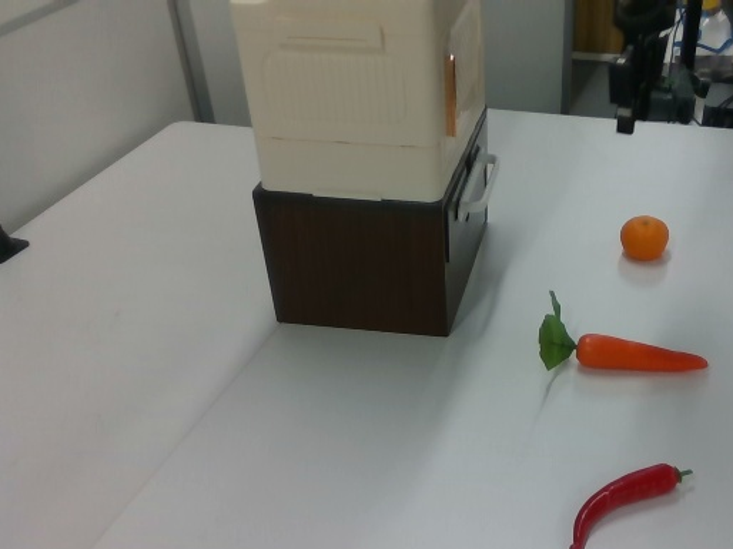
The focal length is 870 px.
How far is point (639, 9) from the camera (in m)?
0.994
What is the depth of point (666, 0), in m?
0.989
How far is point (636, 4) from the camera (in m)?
0.993
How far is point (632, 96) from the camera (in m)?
1.042
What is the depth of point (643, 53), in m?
1.036
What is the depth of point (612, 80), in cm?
102.8
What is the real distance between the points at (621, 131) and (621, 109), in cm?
3.3
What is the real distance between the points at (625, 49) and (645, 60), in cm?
3.0
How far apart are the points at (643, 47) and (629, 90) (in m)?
0.055
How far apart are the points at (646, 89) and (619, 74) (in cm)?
9.8
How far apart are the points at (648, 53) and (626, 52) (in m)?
0.030
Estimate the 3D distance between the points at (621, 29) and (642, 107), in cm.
12.6
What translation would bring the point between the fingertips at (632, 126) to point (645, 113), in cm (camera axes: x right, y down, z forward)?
1.8, -1.8, 0.6
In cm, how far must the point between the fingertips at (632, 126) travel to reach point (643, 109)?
2.8
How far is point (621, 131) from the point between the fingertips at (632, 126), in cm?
2.8
